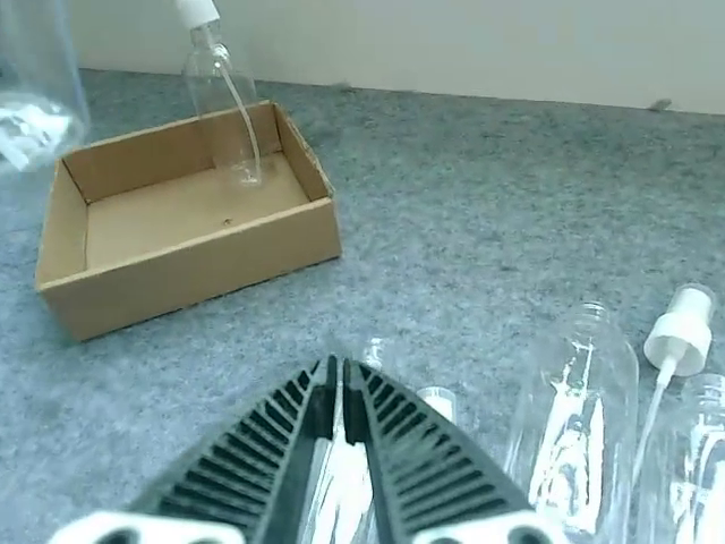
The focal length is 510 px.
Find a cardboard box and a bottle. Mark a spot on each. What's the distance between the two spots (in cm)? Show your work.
Cardboard box: at (152, 235), depth ~ 33.6 cm
Bottle: at (570, 458), depth ~ 20.1 cm
Difference in the image plane ~ 24.3 cm
Depth difference = 33.6 - 20.1 = 13.5 cm
Straight-line distance = sqrt(difference in the image plane**2 + depth difference**2) = sqrt(24.3**2 + 13.5**2) = 27.8 cm
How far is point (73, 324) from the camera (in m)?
0.261
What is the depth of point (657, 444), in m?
0.201
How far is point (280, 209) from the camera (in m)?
0.341
